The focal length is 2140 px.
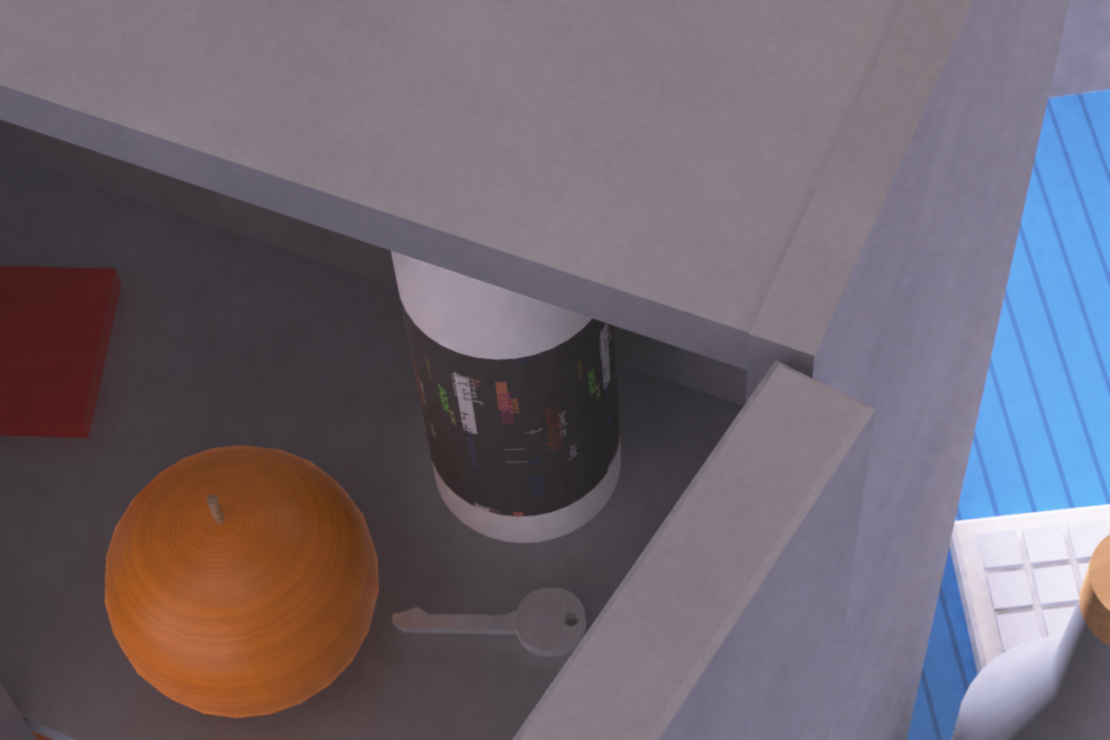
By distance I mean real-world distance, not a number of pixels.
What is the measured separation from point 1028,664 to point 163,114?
1.369 ft

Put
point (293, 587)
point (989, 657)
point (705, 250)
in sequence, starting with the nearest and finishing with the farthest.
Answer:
1. point (705, 250)
2. point (293, 587)
3. point (989, 657)

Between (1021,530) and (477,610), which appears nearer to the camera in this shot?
(477,610)

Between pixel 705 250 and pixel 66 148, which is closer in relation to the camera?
pixel 705 250

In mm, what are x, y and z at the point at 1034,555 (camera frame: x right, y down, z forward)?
(199, 77, 888)

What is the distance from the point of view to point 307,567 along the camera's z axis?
0.518 m

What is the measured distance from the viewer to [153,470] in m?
0.601

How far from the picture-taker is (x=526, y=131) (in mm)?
287

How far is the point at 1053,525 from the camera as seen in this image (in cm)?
89.9

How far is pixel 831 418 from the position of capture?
260 millimetres

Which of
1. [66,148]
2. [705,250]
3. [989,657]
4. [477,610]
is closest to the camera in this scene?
[705,250]

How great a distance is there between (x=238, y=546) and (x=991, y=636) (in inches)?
17.46

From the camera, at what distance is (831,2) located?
29.7 centimetres

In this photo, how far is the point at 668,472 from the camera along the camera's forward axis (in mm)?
593

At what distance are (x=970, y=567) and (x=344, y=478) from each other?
37.7 cm

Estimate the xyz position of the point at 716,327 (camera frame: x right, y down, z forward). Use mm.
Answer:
(20, -5, 270)

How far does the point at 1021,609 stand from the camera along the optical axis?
878mm

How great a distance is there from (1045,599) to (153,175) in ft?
1.404

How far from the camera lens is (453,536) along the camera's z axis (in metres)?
0.585

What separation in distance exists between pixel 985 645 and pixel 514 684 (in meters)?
0.363

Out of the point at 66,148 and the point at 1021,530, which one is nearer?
the point at 66,148

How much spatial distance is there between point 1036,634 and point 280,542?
1.454ft

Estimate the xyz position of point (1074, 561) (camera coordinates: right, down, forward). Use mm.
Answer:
(216, 79, 889)
